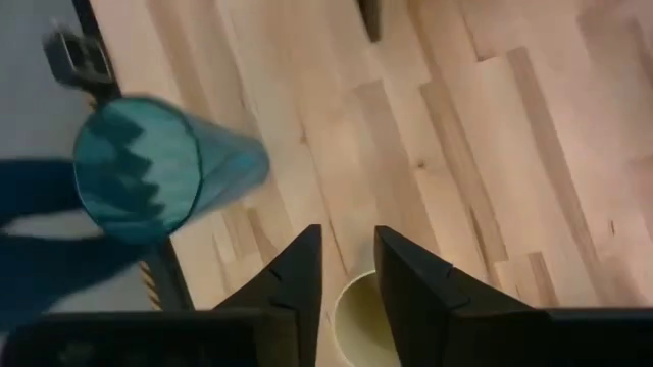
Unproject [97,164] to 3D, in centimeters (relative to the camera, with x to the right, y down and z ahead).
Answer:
(-13.7, -1.1, 19.8)

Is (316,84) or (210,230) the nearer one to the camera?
(316,84)

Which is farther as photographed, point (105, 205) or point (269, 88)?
point (269, 88)

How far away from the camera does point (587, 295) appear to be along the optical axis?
30.6cm

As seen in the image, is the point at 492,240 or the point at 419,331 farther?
the point at 492,240

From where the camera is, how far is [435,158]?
12.55 inches

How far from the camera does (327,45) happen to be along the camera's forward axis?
327 mm

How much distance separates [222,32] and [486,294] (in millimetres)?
358

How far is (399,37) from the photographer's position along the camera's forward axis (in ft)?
1.034

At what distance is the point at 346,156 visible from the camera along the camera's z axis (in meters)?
0.332

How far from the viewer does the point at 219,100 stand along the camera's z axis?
349 mm

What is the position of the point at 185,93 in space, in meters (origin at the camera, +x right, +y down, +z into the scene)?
(-0.151, -0.097, 0.355)

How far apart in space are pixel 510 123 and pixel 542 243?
116mm

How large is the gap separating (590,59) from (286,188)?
0.994ft

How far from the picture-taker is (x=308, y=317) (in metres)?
0.067

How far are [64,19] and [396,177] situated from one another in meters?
0.403

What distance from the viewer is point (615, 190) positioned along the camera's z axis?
0.969 ft

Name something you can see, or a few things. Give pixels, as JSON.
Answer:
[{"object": "small cream-yellow cup", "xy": [369, 321]}]
